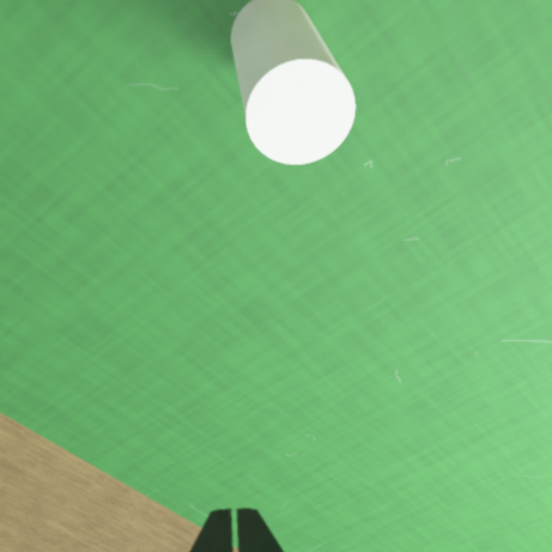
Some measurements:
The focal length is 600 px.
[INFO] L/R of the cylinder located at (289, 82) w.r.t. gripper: right
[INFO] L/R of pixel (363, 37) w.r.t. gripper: right
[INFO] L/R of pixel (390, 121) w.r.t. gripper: right
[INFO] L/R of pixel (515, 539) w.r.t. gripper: right
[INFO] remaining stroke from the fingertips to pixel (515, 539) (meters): 0.162
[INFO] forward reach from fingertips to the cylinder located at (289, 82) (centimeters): 8.7
